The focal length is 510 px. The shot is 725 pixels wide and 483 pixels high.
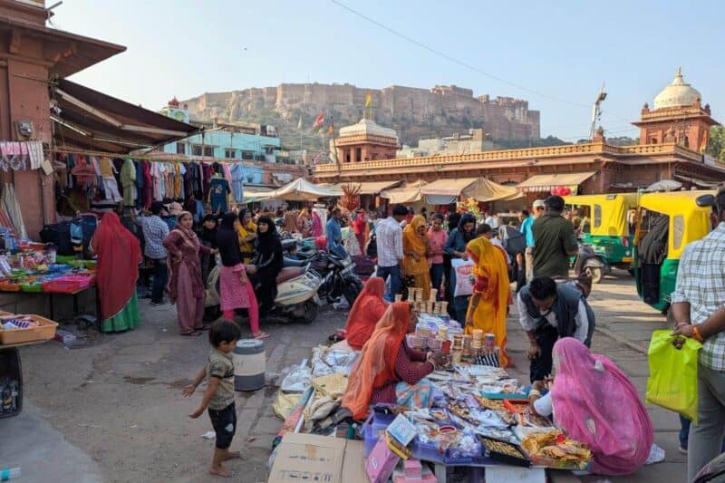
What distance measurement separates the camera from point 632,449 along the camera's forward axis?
3.03 metres

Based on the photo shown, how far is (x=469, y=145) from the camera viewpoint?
41.4 meters

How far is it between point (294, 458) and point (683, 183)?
25853 mm

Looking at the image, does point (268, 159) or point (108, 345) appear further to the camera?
point (268, 159)

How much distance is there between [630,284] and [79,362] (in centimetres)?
1080

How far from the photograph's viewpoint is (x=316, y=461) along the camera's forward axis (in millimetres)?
2928

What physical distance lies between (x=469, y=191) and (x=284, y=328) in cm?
1699

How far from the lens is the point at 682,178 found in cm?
2303

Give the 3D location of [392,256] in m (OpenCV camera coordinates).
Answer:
(0.42, 0.21, 7.06)

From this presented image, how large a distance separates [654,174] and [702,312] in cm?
2324

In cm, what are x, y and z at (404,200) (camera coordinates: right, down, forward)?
(210, -204, 2527)

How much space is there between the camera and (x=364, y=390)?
345cm

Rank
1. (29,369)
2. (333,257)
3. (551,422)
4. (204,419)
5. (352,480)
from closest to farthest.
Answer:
(352,480)
(551,422)
(204,419)
(29,369)
(333,257)

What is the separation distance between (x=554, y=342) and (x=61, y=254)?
712 cm

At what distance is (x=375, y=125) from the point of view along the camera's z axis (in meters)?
41.3

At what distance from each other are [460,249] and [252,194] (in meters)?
13.0

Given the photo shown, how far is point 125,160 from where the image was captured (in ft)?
30.1

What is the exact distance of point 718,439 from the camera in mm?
2693

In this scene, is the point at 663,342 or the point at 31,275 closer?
the point at 663,342

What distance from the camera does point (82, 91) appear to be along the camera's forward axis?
355 inches

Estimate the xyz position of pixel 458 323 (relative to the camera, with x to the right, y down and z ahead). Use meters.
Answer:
(1.11, 0.96, 5.89)

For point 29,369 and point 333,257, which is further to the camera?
point 333,257

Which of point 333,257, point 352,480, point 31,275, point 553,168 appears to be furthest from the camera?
point 553,168
